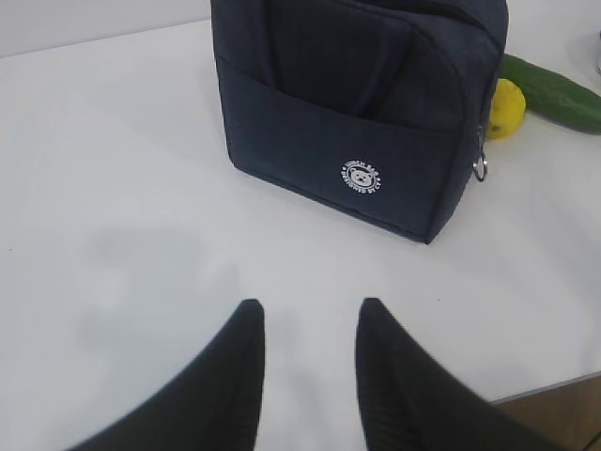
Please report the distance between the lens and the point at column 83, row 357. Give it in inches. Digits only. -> 14.5
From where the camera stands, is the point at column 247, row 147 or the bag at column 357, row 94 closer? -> bag at column 357, row 94
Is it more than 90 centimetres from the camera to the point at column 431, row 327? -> No
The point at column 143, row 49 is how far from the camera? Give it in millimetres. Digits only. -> 626
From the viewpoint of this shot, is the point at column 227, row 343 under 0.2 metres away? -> Yes
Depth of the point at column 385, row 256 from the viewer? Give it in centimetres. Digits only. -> 41.1
